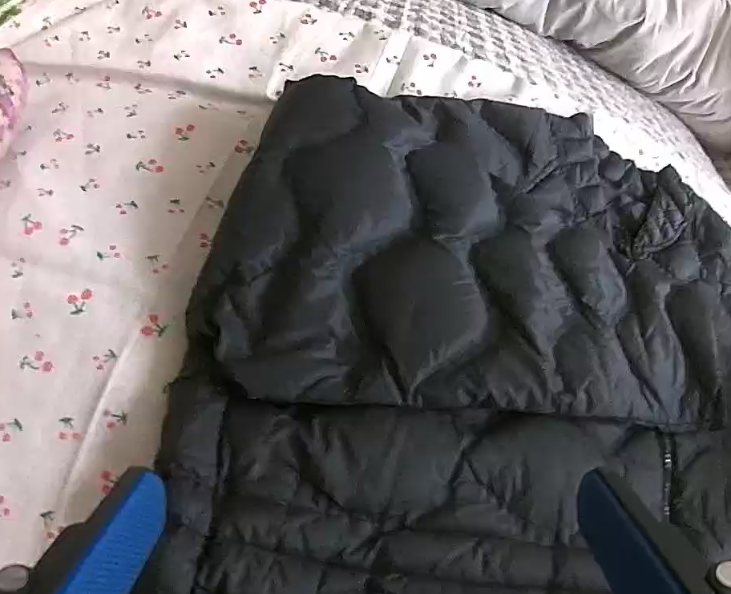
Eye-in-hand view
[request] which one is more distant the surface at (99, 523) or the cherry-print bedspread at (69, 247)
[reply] My answer is the cherry-print bedspread at (69, 247).
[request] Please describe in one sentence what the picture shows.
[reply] The picture shows a black quilted puffer garment, partly folded over, lying on a pale fabric with a cherry print, with two blue-padded gripper fingers at the lower edge.
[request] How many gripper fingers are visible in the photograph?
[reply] Two gripper fingers are visible.
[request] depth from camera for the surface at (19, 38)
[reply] I'd estimate 0.301 m.
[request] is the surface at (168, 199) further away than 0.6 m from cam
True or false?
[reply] False
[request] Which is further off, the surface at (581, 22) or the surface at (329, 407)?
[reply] The surface at (581, 22).
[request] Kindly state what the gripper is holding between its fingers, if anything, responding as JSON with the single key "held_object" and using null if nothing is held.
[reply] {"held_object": null}
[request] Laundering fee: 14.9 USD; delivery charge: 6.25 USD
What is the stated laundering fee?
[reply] The stated laundering fee is 14.9 USD.
